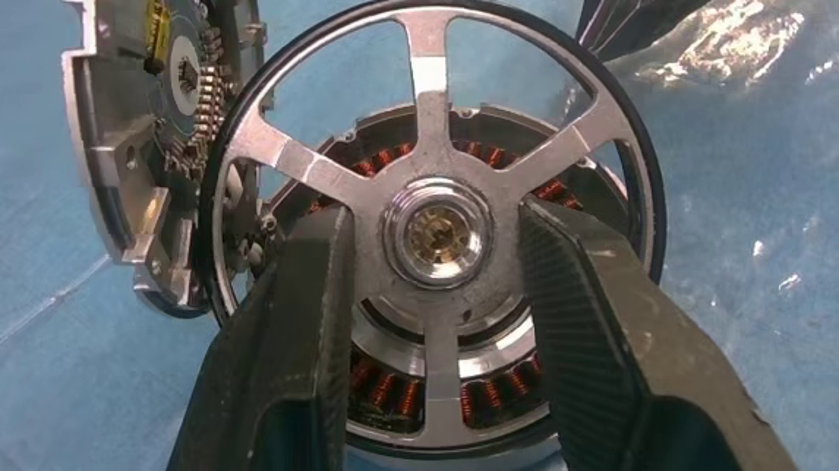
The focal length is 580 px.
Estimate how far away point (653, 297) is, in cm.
6.7
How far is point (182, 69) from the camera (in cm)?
10.4
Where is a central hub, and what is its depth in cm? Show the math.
Pixel: (437, 221)
Opposite edges: (437, 177), (437, 288)
Apparent size = 288 − 177 = 111 px
Real size ≈ 1.9 cm
Depth = focal length × real size ÷ apparent size = 580 × 1.9 ÷ 111 = 9.9 cm
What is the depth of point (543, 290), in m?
0.08
